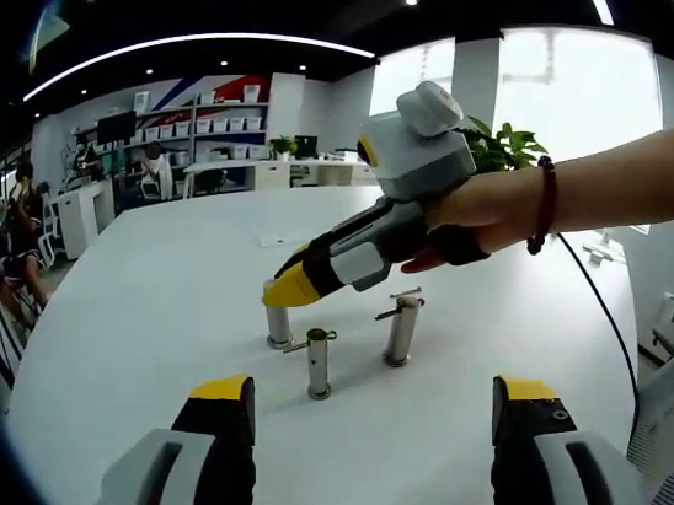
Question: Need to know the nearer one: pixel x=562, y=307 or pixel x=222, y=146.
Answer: pixel x=562, y=307

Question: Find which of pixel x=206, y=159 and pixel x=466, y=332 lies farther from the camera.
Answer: pixel x=206, y=159

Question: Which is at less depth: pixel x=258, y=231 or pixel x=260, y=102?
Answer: pixel x=258, y=231

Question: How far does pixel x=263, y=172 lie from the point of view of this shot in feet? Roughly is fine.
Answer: 9

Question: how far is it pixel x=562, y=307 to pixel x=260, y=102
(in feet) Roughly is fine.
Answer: 19

